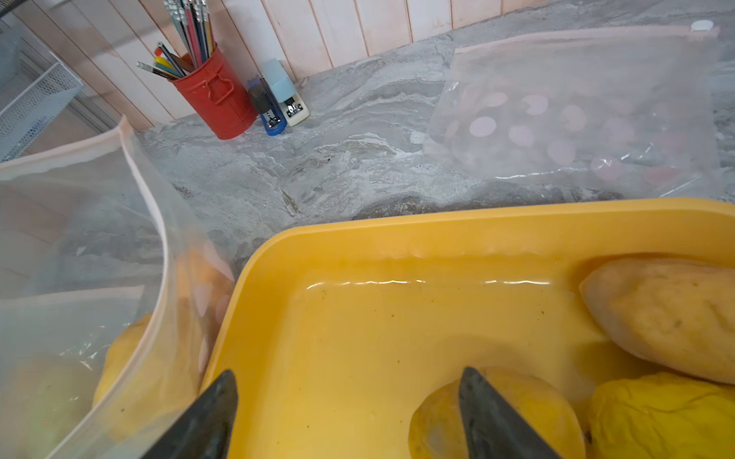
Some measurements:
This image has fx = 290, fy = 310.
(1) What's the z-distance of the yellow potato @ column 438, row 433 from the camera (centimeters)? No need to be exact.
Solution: 17 cm from the camera.
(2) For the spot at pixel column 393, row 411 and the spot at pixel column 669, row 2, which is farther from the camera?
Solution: The spot at pixel column 669, row 2 is further.
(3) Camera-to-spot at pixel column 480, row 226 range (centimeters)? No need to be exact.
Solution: It's 23 cm away.
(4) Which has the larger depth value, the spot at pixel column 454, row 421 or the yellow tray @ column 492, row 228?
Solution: Looks like the yellow tray @ column 492, row 228.
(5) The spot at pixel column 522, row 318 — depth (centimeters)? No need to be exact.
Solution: 24 cm.
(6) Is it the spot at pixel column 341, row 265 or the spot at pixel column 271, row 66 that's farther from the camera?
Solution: Probably the spot at pixel column 271, row 66.
